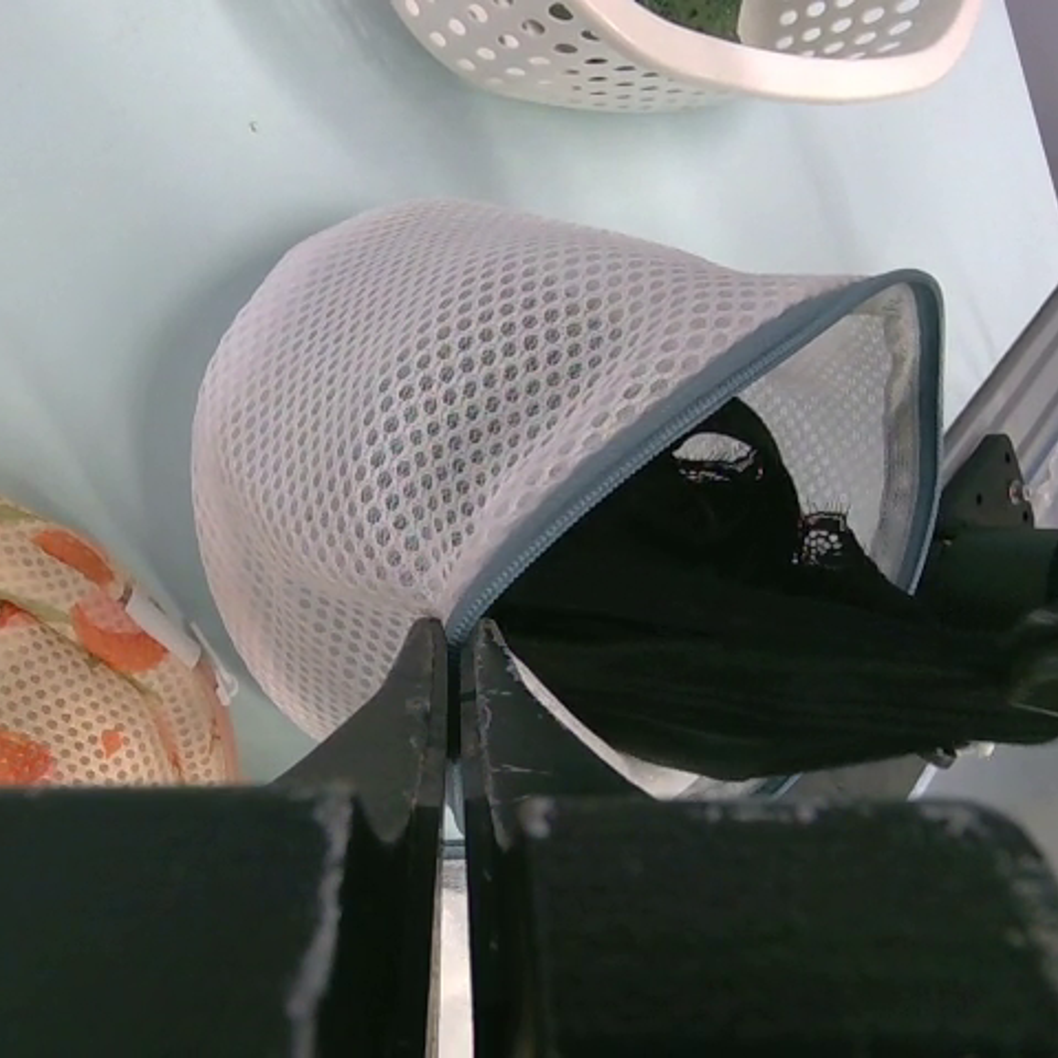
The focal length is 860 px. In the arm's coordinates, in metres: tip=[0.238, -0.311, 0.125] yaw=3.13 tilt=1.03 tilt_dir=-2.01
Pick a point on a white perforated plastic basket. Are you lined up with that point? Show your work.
White perforated plastic basket: pixel (574, 54)
Spot straight below the gripper: (390, 628)
Error right in the image ≈ 0.080 m
Error up in the image ≈ 0.156 m
Image right, in the arm's axes = (cos(yaw), sin(yaw)) = (cos(3.13), sin(3.13)) = (-1.000, 0.012)
Image up, in the arm's axes = (-sin(yaw), cos(yaw)) = (-0.012, -1.000)
Move = error right × image right + error up × image up = 0.080 × (-1.000, 0.012) + 0.156 × (-0.012, -1.000) = (-0.082, -0.155) m
New position = tip + move = (0.238, -0.311) + (-0.082, -0.155) = (0.156, -0.466) m
Length of the move = √((-0.082)² + (-0.155)²) = 0.175 m
Lined up (within 0.02 m)? 0.175 ≥ 0.02, so no
